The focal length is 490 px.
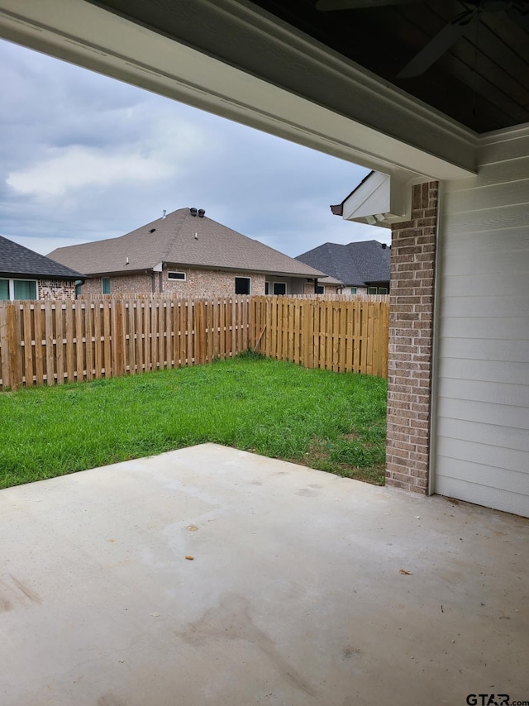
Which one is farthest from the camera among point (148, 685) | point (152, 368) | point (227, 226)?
point (227, 226)

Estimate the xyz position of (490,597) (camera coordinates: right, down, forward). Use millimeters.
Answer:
(1184, 1279, 2592)

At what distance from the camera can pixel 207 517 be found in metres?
3.56

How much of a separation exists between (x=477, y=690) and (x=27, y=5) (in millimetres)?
2950

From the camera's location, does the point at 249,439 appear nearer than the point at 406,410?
No

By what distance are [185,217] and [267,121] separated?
19.1 meters

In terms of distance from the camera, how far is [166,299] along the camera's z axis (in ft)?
34.8

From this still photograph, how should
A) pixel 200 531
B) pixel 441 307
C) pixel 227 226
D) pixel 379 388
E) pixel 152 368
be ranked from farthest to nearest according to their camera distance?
1. pixel 227 226
2. pixel 152 368
3. pixel 379 388
4. pixel 441 307
5. pixel 200 531

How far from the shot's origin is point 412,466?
4.11 metres

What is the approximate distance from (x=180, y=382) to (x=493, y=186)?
6.41 meters

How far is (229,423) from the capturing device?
5996mm

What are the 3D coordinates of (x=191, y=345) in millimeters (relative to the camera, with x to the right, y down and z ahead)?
(-1642, -158, 11109)

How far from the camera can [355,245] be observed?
30.8m

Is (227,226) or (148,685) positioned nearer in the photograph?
(148,685)

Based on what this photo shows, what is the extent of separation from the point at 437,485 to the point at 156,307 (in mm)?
7632

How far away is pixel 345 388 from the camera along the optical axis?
328 inches

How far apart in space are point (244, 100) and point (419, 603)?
264 centimetres

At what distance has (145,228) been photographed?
2189 centimetres

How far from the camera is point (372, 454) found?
4973mm

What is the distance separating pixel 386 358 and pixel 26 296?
11162mm

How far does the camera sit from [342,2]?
2018 mm

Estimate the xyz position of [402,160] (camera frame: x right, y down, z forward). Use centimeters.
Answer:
(95, -131, 338)

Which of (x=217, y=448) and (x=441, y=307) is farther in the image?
(x=217, y=448)
